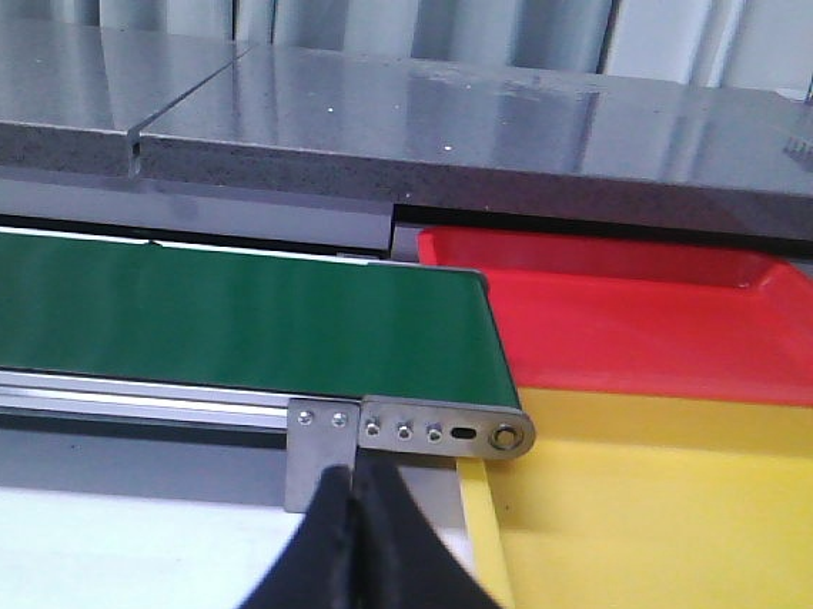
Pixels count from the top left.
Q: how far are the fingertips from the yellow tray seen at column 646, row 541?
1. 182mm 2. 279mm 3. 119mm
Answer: 2
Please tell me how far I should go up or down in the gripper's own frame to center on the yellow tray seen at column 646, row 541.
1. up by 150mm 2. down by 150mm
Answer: 2
